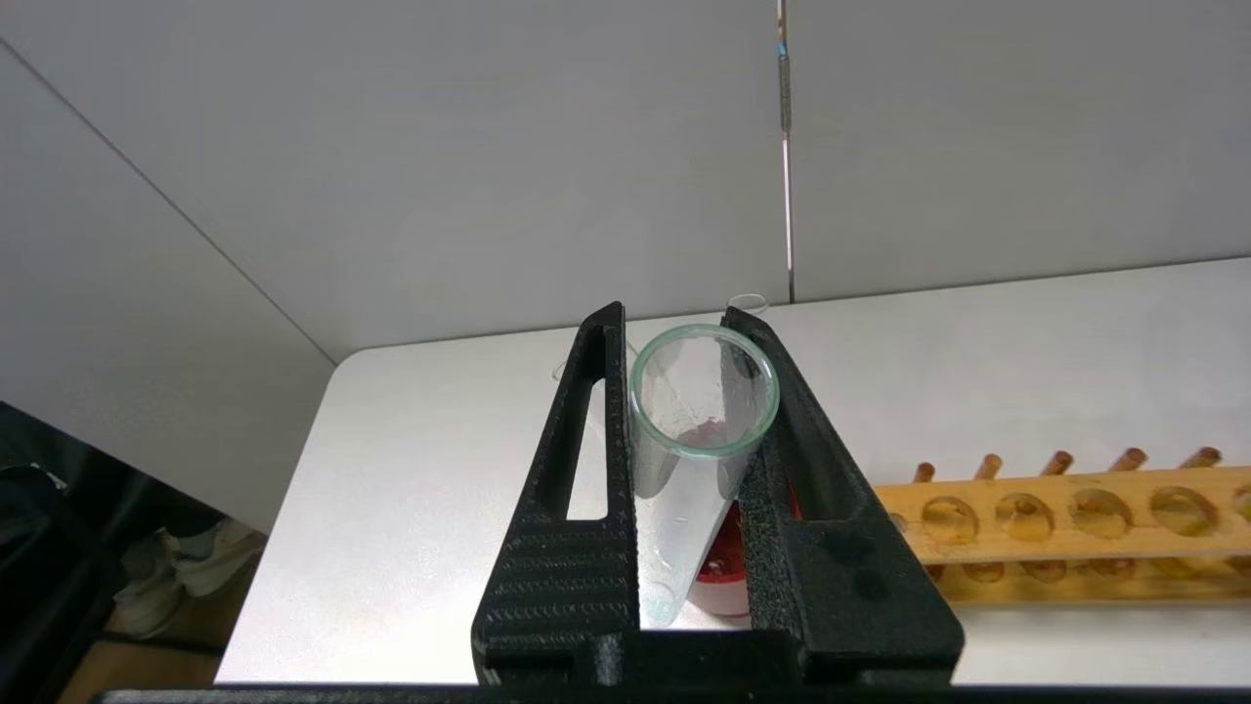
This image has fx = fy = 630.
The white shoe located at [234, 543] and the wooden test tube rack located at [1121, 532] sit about 1.453 m from each other.
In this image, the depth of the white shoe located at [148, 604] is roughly 1.246 m.
